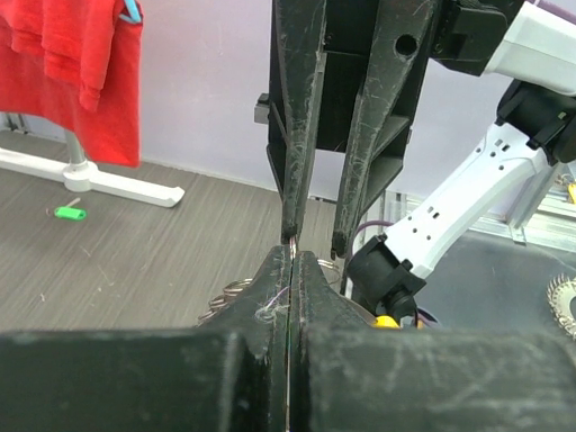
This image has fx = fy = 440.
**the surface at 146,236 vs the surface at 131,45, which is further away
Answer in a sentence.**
That would be the surface at 146,236.

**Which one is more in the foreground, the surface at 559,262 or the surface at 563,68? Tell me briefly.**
The surface at 563,68, by the look of it.

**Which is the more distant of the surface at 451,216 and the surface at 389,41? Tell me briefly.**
Looks like the surface at 451,216.

